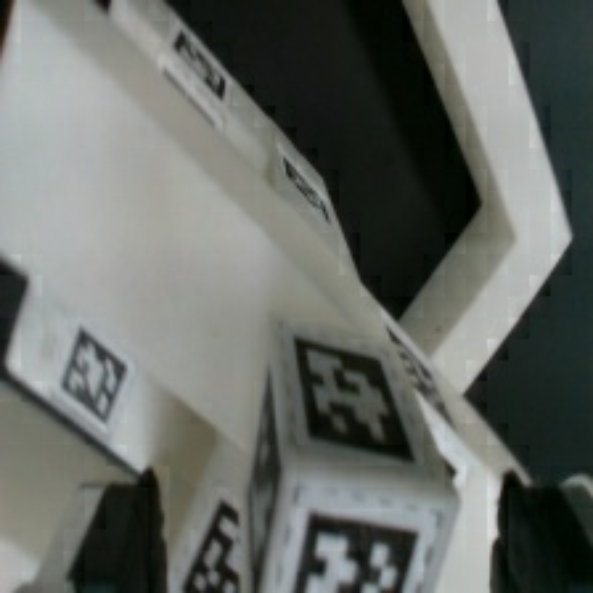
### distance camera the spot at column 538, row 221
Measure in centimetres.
18.0cm

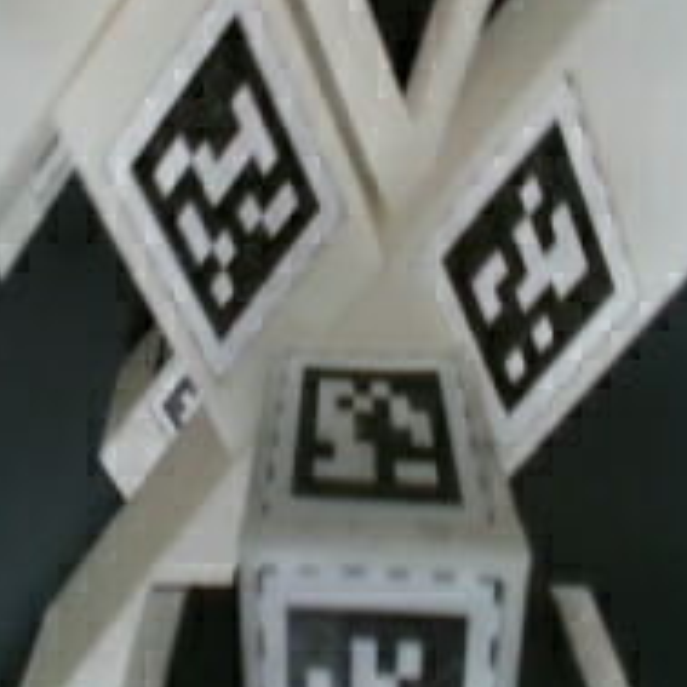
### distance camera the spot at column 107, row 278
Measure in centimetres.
18.6cm

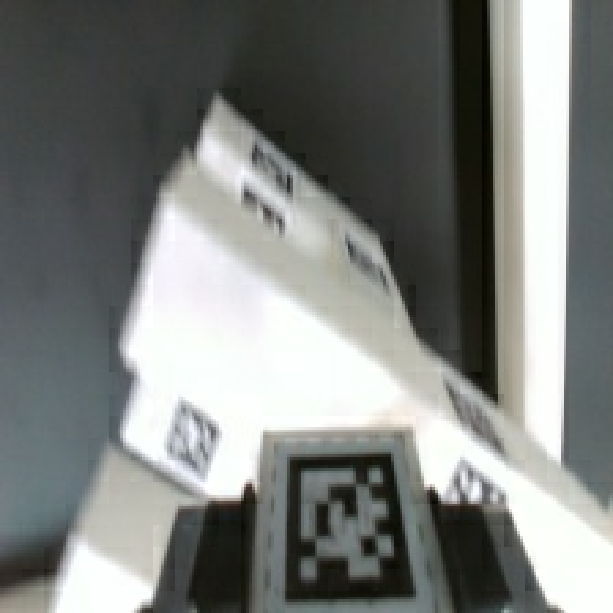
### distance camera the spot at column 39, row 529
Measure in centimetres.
24.5cm

